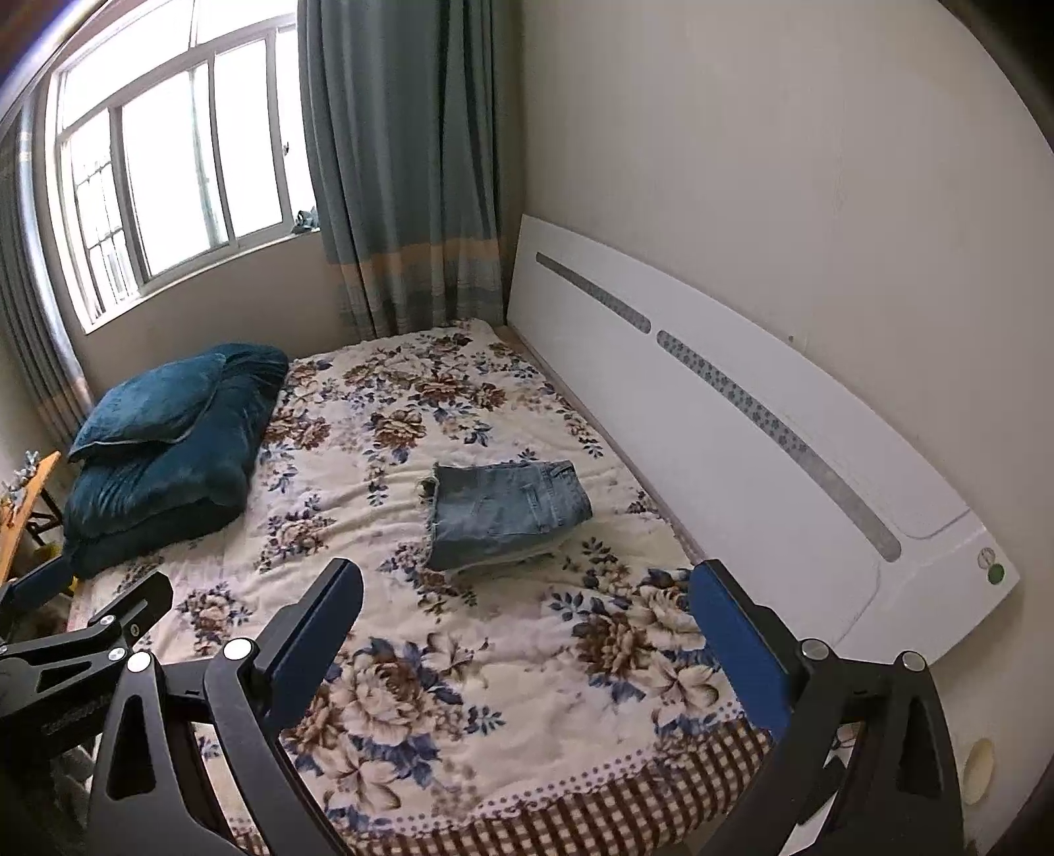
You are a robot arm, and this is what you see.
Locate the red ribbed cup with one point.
No red ribbed cup visible.
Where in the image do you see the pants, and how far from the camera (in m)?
502,511, 0.816 m
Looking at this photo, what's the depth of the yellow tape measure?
Can't see any yellow tape measure.
